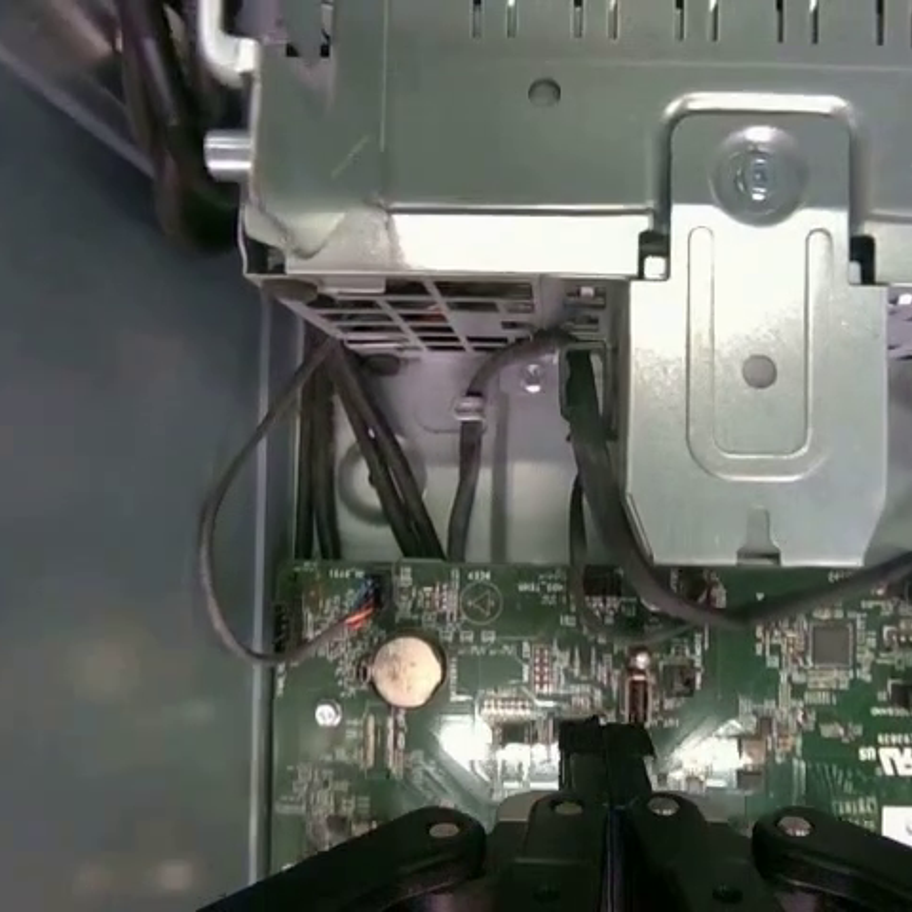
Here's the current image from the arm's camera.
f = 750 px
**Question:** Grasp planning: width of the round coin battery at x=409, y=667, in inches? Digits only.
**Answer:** 0.8

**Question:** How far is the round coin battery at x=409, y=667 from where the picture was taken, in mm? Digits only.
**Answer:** 214

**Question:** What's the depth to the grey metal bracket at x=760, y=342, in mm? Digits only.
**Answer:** 140

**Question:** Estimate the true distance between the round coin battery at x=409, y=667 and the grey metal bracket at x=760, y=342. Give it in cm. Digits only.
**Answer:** 13.6

